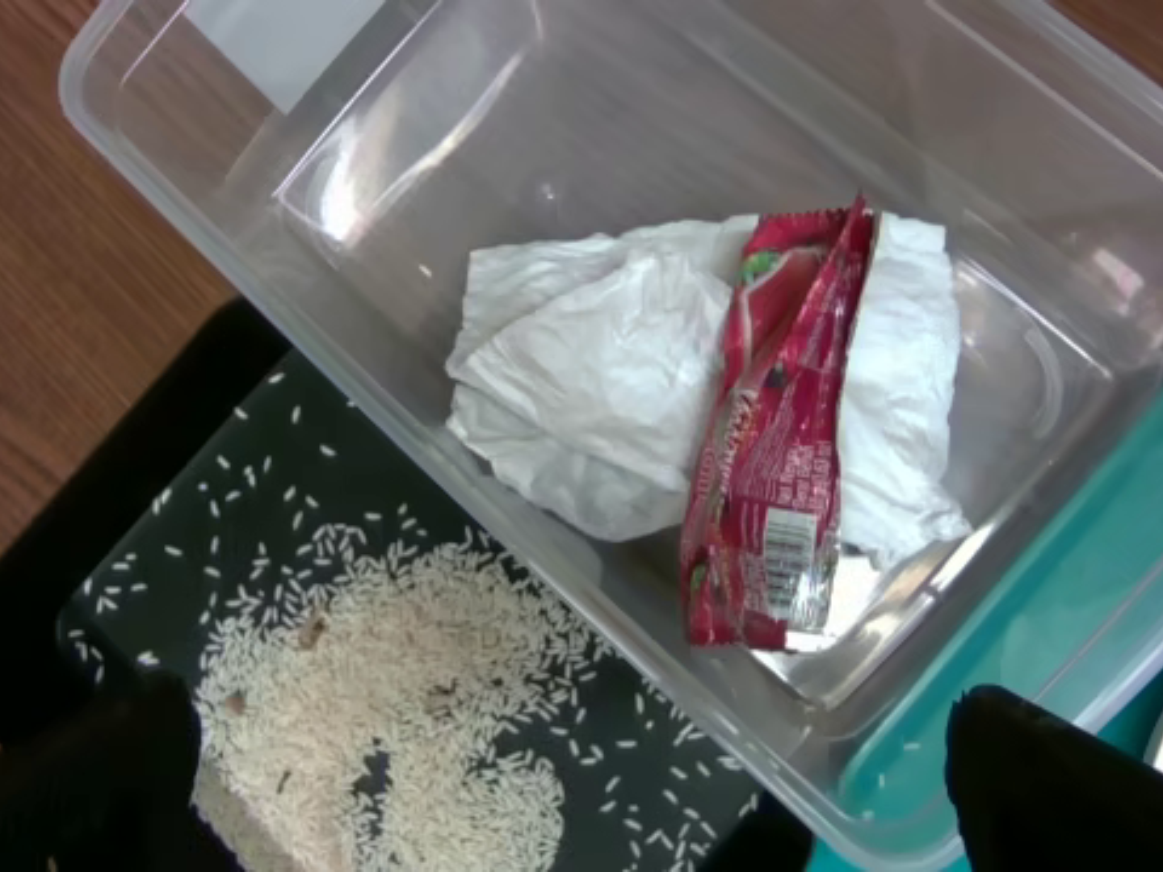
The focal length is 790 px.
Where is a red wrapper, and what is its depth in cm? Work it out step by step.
Location: (759, 524)
Opposite edges: (748, 642), (797, 213)
Size in pixels = sqrt((797 - 748)^2 + (642 - 213)^2) = 432 px
Actual size: about 12.6 cm
Depth = focal length * actual size / size in pixels = 790 * 12.6 / 432 = 23.0 cm
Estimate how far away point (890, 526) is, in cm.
24.8
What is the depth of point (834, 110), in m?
0.29
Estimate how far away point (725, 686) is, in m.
0.23
